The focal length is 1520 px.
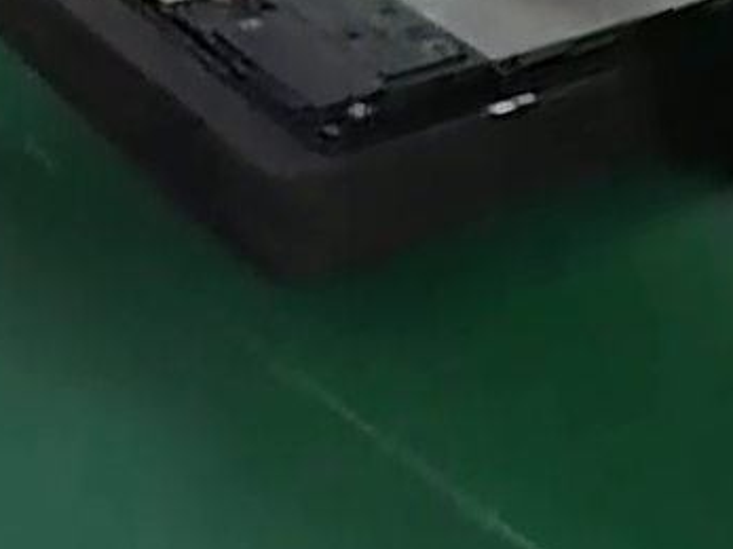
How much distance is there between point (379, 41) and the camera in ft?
0.979

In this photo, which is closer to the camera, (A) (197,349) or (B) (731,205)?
(A) (197,349)

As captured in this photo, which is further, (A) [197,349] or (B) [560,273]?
(B) [560,273]

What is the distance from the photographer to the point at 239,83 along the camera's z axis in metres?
0.284

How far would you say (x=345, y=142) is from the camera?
278 mm

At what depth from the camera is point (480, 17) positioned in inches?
13.85

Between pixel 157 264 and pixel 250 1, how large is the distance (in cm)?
6.5

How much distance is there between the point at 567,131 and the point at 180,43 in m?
0.079

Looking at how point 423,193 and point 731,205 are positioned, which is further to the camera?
point 731,205

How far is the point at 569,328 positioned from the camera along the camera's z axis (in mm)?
325

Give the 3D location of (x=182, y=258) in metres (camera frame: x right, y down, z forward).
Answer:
(-0.033, -0.003, 0.275)

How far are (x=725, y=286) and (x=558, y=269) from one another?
50 mm

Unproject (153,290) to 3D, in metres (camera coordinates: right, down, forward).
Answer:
(-0.039, 0.003, 0.276)

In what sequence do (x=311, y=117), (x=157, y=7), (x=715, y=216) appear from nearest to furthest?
1. (x=311, y=117)
2. (x=157, y=7)
3. (x=715, y=216)

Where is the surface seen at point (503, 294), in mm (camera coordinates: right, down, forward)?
(28, 4, 314)

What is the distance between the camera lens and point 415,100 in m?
0.285

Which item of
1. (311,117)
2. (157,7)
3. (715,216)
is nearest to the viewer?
(311,117)

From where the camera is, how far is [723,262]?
1.133 ft

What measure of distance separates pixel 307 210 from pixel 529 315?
0.208ft

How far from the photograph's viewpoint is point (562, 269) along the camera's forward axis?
32.0 centimetres

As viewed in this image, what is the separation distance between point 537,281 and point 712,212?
2.01 inches

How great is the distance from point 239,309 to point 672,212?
10.6 cm

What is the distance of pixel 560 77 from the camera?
301mm
